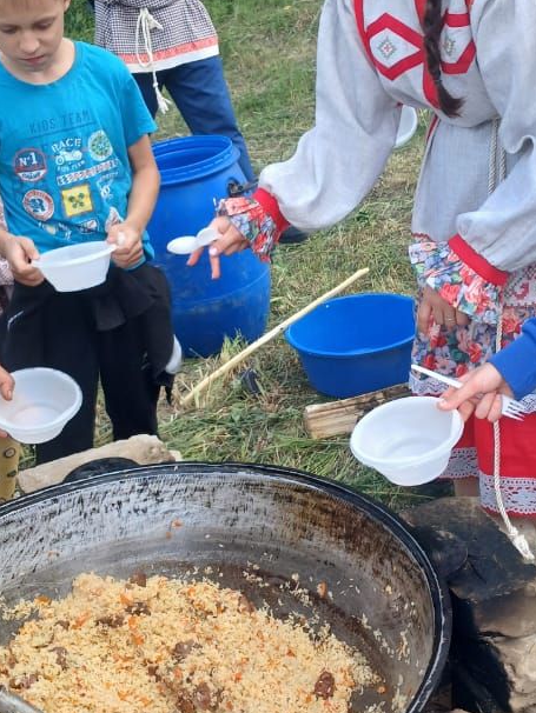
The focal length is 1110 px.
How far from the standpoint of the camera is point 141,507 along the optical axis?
8.51 feet

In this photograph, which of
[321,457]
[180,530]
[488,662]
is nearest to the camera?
[488,662]

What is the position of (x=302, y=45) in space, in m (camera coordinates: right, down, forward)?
(0.26, -2.33, 8.20)

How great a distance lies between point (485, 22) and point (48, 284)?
1497 mm

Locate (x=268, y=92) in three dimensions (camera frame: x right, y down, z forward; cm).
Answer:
(0, -177, 736)

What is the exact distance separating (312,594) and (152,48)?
339 cm

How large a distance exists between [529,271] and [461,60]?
0.48 m

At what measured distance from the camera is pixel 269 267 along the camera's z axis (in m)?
4.80

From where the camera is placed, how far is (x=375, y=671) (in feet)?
7.56

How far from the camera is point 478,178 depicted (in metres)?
2.41

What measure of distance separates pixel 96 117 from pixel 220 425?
136cm

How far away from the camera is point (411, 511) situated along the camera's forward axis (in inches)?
95.9

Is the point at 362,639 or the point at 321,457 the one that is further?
the point at 321,457

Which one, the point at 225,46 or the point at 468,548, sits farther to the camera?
the point at 225,46

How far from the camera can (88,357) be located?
10.9 feet

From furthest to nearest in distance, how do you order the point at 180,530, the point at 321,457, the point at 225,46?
1. the point at 225,46
2. the point at 321,457
3. the point at 180,530

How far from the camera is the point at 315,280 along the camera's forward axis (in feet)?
16.2

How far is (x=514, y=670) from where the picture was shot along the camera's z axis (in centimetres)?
213

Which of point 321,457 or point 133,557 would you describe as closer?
point 133,557

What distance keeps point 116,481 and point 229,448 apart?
139 cm

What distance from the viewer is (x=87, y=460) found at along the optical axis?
9.51 feet

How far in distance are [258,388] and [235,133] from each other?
1.65 m

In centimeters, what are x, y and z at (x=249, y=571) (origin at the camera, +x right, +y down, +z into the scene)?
(-4, 49, 255)
